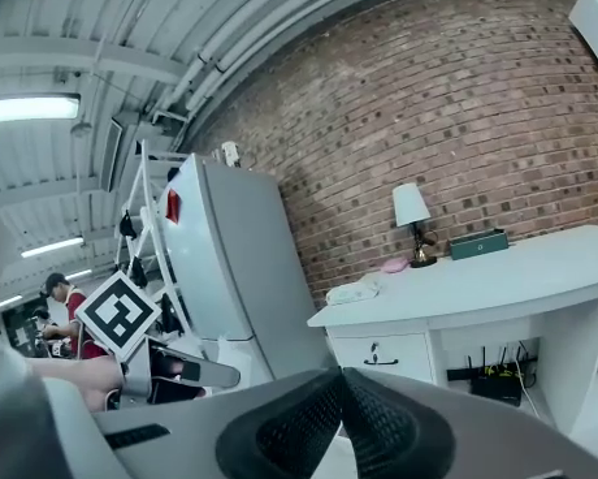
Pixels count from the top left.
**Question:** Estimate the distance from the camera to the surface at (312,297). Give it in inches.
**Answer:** 54.8

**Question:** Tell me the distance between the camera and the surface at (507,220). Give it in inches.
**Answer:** 25.4

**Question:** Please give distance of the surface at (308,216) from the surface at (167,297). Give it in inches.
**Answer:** 42.8

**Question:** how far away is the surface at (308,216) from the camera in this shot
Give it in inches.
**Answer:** 53.0

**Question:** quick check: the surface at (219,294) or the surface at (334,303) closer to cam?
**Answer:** surface at (334,303)

